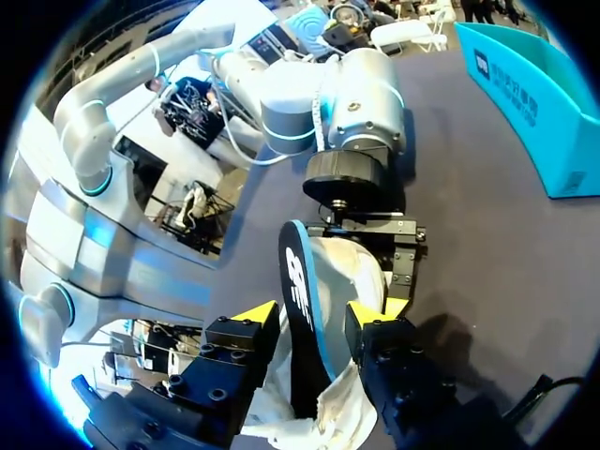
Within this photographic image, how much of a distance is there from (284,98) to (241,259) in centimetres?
30.9

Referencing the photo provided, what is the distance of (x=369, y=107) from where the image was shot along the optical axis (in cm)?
17.9

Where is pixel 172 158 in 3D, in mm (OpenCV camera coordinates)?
(-2061, -1053, 2220)

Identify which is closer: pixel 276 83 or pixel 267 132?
pixel 276 83

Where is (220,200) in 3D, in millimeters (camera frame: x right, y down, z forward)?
(-1079, -355, 2107)

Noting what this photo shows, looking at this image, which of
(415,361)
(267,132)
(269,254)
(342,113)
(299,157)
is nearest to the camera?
(415,361)

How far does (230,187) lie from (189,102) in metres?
1.50

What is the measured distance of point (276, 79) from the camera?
206mm

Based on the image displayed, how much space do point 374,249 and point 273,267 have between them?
7.25 inches

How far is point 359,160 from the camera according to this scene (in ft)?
0.45

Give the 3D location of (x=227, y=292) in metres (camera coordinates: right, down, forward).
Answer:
(-0.180, 0.128, 0.371)

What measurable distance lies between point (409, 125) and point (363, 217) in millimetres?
233

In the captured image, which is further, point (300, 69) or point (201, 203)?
point (201, 203)

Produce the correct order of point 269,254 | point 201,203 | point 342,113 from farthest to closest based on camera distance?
point 201,203 → point 269,254 → point 342,113

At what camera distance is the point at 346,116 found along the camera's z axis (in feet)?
0.62

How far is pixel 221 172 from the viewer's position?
2.97 metres

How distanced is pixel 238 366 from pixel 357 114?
230 mm

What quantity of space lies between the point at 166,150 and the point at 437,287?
10.558 feet

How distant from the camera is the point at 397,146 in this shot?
0.646 ft

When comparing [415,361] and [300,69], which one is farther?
[300,69]

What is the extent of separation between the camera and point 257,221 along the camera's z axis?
0.41 meters

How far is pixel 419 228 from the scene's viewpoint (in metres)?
0.16

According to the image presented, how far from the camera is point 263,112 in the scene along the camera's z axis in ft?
0.84
